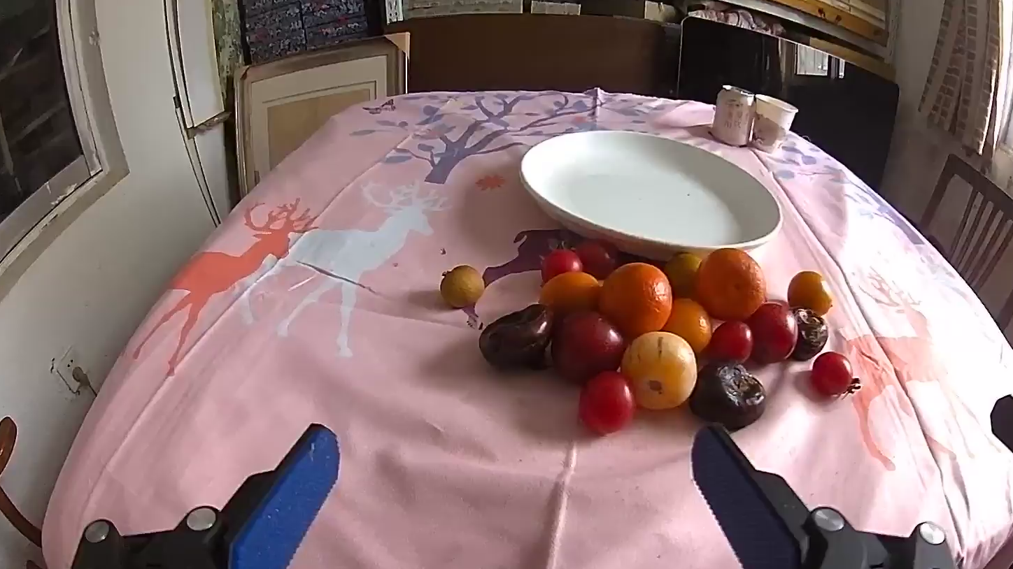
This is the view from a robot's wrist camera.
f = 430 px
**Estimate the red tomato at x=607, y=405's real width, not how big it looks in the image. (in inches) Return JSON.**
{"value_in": 1.1}

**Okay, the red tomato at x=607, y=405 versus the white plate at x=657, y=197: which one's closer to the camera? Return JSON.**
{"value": "red tomato"}

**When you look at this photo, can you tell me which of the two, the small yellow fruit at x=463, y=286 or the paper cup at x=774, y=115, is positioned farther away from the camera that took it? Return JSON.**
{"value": "paper cup"}

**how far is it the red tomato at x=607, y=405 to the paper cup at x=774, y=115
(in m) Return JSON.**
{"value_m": 0.602}

